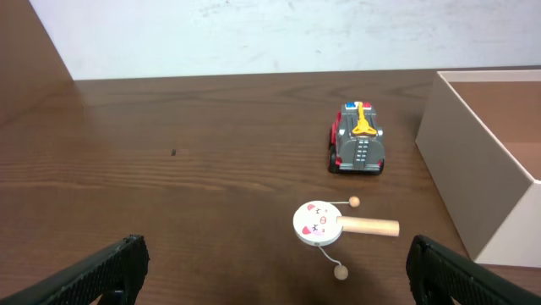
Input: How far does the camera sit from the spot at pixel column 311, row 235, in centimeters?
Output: That's 27 centimeters.
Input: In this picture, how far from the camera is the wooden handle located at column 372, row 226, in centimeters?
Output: Approximately 27 centimeters.
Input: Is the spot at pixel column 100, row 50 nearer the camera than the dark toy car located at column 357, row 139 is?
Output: nope
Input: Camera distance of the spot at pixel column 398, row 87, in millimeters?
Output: Approximately 517 millimeters.
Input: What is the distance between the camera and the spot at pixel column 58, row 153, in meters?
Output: The spot at pixel column 58, row 153 sits about 0.43 meters away.
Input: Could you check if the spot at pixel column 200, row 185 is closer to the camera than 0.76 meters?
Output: yep
